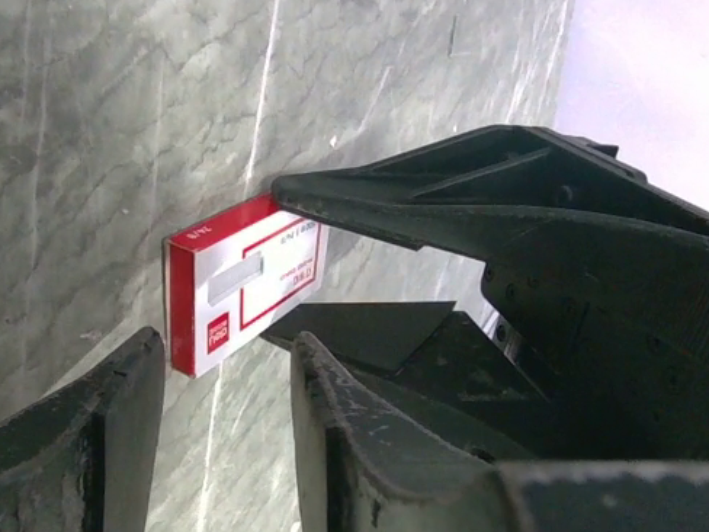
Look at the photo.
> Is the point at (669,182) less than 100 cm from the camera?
yes
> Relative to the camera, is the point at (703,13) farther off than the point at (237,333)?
yes
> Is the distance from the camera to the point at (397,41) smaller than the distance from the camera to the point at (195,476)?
no
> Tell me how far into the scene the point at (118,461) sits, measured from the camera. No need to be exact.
9 cm
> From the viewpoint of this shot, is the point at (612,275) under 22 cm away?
yes
